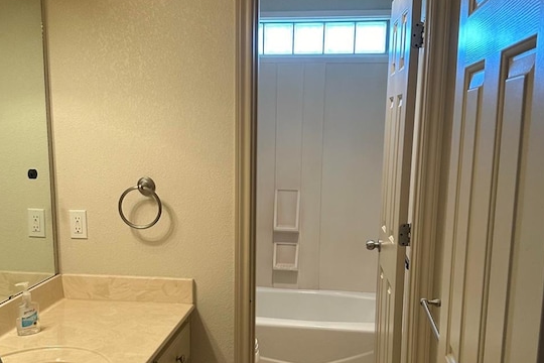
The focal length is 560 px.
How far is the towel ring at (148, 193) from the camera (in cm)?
222.3
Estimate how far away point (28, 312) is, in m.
1.916
